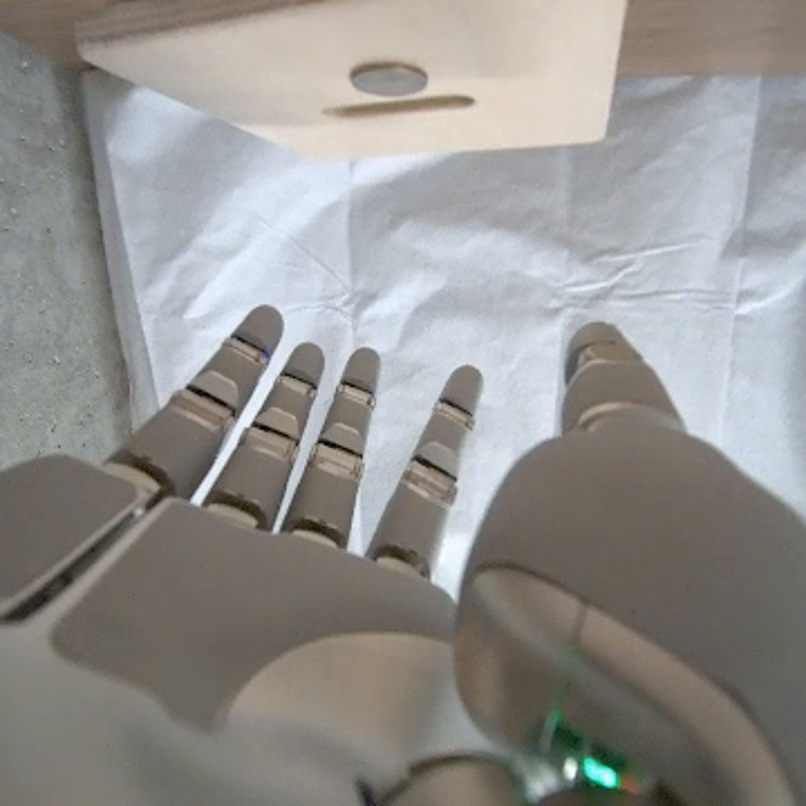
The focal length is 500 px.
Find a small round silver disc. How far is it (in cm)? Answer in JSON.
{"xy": [392, 81], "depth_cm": 15.4}
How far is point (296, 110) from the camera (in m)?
0.19
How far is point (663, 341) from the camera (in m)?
0.51
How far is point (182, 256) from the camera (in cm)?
47.5
